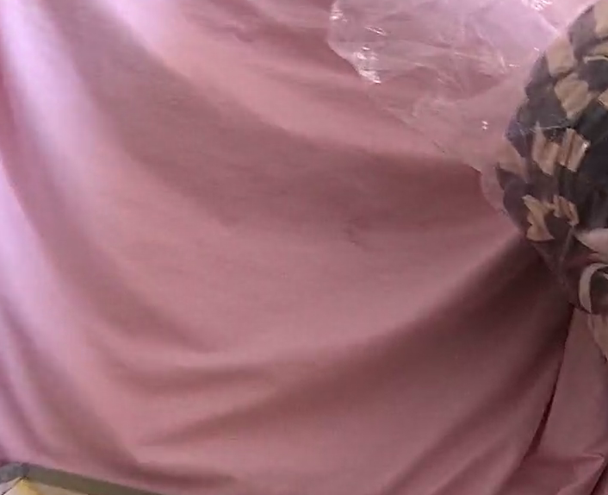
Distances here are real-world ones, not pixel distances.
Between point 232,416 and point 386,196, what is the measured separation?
23.3 centimetres

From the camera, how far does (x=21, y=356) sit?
0.470 meters

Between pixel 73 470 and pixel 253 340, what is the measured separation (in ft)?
0.583

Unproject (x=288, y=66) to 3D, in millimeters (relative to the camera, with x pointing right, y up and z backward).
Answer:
(-12, 173, -597)

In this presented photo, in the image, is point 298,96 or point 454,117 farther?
point 298,96

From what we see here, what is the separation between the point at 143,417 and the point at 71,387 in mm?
63

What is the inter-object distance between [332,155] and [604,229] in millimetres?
257

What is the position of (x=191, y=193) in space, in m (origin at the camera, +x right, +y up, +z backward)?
(-0.095, 0.048, -0.546)

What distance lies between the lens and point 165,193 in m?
0.543

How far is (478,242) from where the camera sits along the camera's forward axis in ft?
1.805

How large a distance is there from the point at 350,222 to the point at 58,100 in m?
0.285

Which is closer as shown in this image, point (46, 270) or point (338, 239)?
point (46, 270)

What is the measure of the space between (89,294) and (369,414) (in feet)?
0.809

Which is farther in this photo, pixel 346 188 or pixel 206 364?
pixel 346 188

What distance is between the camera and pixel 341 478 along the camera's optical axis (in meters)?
0.466

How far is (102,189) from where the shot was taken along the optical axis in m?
0.529

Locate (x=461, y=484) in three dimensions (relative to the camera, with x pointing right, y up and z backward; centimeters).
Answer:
(12.9, -18.4, -47.7)

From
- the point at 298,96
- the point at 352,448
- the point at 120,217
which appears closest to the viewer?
the point at 352,448

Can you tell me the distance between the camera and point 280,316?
0.513 metres

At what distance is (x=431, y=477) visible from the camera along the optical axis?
478 millimetres

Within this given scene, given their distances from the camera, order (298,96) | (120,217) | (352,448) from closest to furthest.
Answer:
(352,448)
(120,217)
(298,96)

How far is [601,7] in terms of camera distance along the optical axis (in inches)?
14.38

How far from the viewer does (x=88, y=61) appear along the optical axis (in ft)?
1.819
